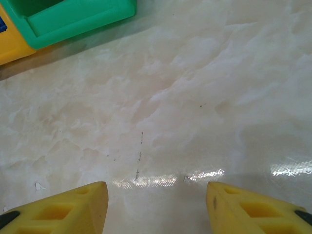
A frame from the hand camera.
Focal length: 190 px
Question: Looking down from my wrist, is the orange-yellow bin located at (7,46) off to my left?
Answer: yes

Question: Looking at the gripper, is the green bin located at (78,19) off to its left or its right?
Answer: left

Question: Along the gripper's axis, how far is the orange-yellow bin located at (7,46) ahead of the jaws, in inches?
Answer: 6.0 inches

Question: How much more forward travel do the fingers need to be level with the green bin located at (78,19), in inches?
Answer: 5.0 inches

